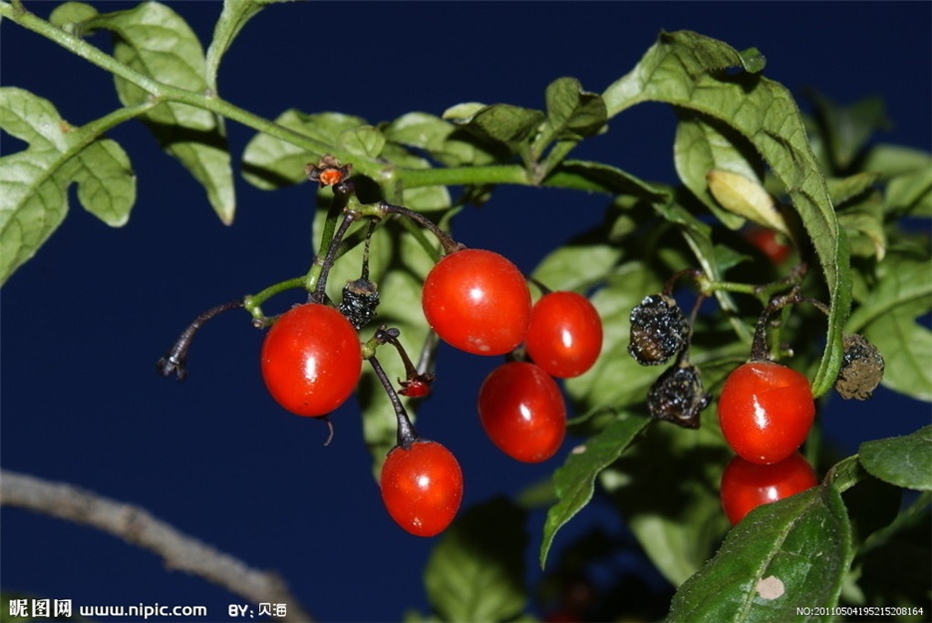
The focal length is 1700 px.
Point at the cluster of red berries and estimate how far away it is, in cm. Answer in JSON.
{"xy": [462, 321], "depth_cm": 14.5}
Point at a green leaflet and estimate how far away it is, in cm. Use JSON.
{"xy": [765, 130], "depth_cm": 15.9}
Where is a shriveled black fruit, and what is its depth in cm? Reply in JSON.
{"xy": [657, 330], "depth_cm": 16.2}
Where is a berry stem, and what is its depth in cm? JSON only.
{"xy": [397, 405], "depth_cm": 15.1}
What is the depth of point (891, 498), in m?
0.158
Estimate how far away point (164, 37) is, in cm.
17.8
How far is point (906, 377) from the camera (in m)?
0.191
